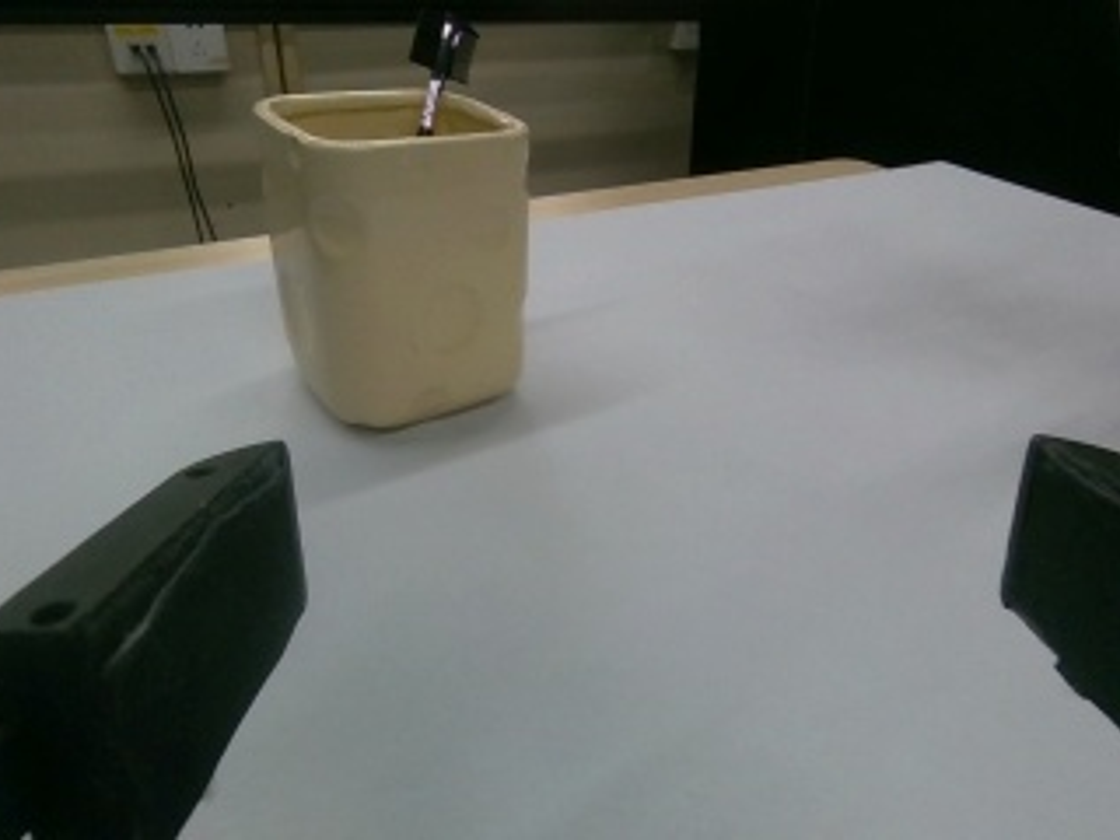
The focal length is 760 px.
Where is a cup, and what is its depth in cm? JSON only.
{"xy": [393, 204], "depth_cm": 24.2}
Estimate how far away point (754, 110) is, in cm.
149.2
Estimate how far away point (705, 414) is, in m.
0.318
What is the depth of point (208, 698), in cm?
7.0
